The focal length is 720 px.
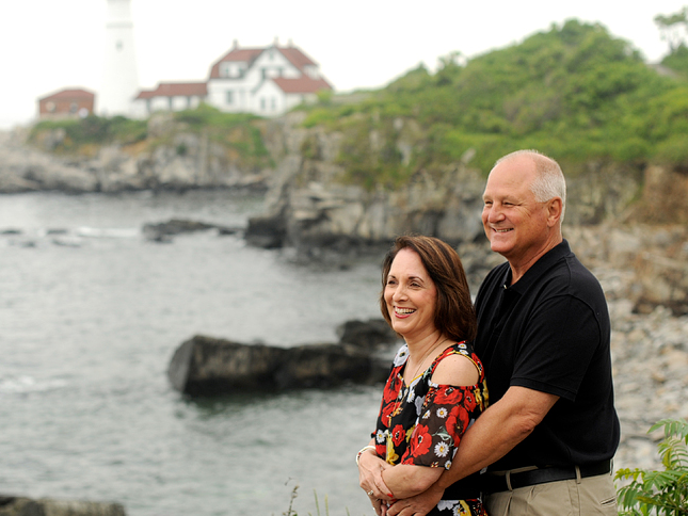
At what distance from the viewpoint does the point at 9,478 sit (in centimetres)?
1590

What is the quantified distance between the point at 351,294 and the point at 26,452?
17.3 meters

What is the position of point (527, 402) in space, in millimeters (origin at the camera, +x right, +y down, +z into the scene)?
(715, 565, 2875)

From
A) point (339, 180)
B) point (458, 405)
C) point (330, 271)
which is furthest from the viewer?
point (339, 180)

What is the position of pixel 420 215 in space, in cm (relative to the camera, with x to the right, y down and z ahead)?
(429, -237, 4090)

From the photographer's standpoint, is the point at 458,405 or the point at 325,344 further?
the point at 325,344

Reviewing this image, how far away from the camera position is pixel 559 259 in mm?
3095

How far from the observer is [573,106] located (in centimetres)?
3943

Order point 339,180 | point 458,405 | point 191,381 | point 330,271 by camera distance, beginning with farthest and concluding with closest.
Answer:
point 339,180, point 330,271, point 191,381, point 458,405

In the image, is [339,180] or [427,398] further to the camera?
[339,180]

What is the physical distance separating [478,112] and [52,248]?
2924 centimetres

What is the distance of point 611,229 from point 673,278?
7920mm

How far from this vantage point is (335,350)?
20.9 meters

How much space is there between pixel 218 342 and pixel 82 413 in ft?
13.7

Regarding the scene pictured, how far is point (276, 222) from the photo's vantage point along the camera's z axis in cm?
4711

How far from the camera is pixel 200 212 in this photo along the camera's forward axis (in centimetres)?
6267

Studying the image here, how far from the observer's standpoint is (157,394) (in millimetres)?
20663

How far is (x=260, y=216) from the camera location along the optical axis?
155 feet

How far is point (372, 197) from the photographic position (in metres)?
42.9

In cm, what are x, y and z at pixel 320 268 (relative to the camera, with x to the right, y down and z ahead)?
(-125, 53, 3778)

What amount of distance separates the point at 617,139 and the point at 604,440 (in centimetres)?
3405

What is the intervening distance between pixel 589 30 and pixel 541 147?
15.8 m

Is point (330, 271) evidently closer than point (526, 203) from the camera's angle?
No
